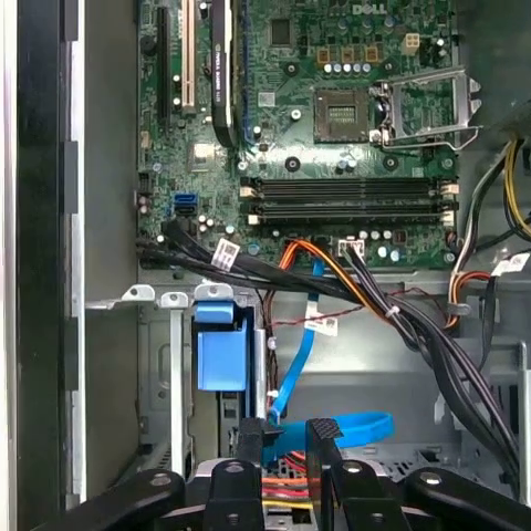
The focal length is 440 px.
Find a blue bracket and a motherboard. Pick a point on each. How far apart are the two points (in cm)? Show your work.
Blue bracket: pixel (218, 349), depth ≈ 19.7 cm
Motherboard: pixel (349, 133), depth ≈ 33.7 cm
Gap in the image plane ≈ 16.6 cm
Depth gap = 33.7 − 19.7 = 14.0 cm
Straight-line distance = √(gap in the image plane² + depth gap²) = √(16.6² + 14.0²) = 21.7 cm
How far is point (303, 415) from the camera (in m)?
0.350
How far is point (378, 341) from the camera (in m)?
0.352
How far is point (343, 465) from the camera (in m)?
0.116
